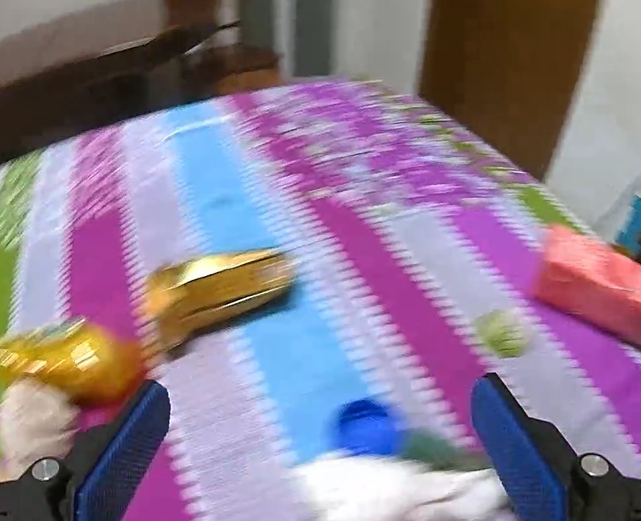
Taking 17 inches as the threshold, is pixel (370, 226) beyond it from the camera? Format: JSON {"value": false}
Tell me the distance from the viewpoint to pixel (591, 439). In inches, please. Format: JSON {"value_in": 7.7}
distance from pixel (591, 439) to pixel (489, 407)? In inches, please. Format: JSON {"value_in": 6.9}
